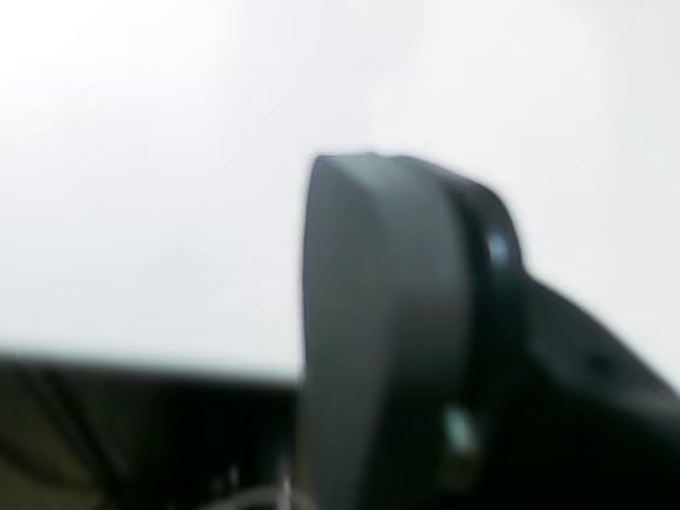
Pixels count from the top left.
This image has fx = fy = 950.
Input: How far from the camera would you say the spot at (530,124) is?
Output: 22.1 cm
Input: Is the spot at (453,4) farther from the camera than the spot at (224,264), or is it the other way around?
Output: the spot at (453,4)
Input: Which sits further from the lens, the spot at (640,184) or the spot at (658,416)?
Output: the spot at (640,184)
Input: I'd like to know the distance between the spot at (130,289) and the spot at (453,4).
Output: 9.7 cm
Input: Tell me which of the spot at (159,428) and the spot at (130,289) sits nearer to the lens.
Output: the spot at (130,289)
